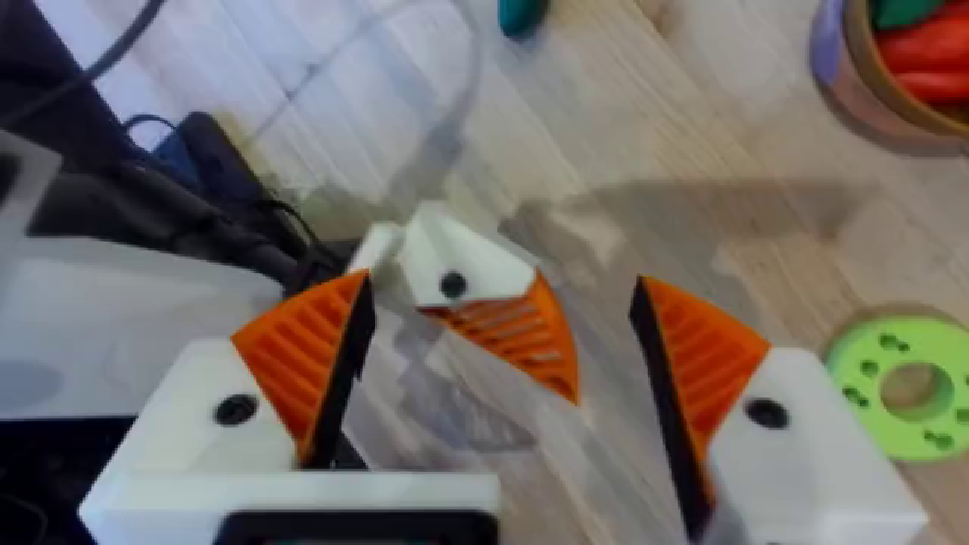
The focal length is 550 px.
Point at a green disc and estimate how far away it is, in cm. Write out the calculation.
Pixel: (919, 432)
Opposite edges: (897, 317), (897, 459)
Span in the image = 459 - 317 = 142 px
Physical span ~ 8.6 cm
Distance = focal length * physical span / span in the image = 550 * 8.6 / 142 = 33.3 cm
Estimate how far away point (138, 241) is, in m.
0.22
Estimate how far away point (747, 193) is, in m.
0.35
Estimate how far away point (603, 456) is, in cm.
39.2
